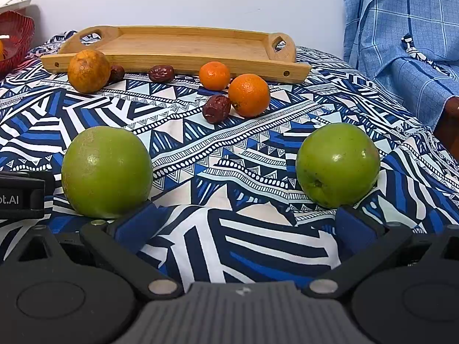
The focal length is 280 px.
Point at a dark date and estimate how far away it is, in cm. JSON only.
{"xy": [215, 109], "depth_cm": 23.7}
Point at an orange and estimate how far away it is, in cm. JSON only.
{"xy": [248, 93], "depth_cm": 24.4}
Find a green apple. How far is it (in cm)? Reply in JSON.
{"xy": [336, 166], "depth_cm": 16.0}
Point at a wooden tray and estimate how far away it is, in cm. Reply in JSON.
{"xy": [137, 43], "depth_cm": 45.1}
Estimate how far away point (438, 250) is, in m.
0.06
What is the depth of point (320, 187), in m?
0.17
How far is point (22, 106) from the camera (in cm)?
24.2
